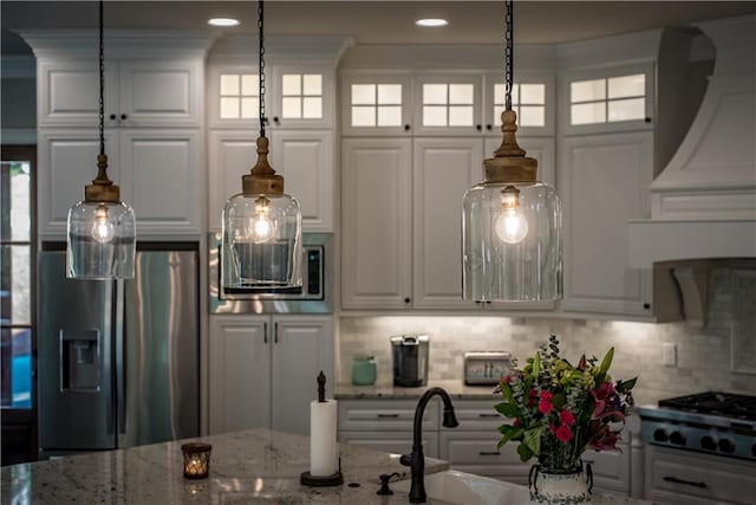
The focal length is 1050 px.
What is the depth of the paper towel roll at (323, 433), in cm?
347.7
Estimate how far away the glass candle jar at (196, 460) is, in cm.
355.1
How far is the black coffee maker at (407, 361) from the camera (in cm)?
580.5
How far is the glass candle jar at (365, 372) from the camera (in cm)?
588.3
